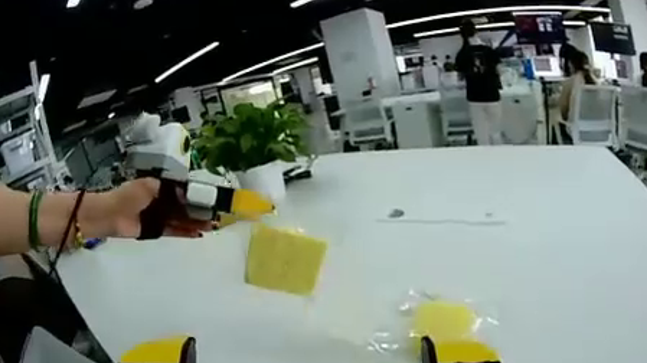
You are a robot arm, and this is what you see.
1. Moving straight at a fixed speed, which of the yellow silicone block at pixel [284, 258] or the potted plant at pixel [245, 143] would take the camera more seconds to touch?
Options: the potted plant | the yellow silicone block
the potted plant
2. Using a camera frame where z increases straight out from the lens, is the z value of the yellow silicone block at pixel [284, 258] larger than that of the potted plant?
Options: no | yes
no
3. In image coordinates where y increases downward, which object has the smaller y value: the yellow silicone block at pixel [284, 258] or the potted plant?
Options: the potted plant | the yellow silicone block
the potted plant
4. With y growing downward, would a filter keeping objects whose y is smaller than the y of the potted plant keep the yellow silicone block at pixel [284, 258]?
Options: no | yes
no
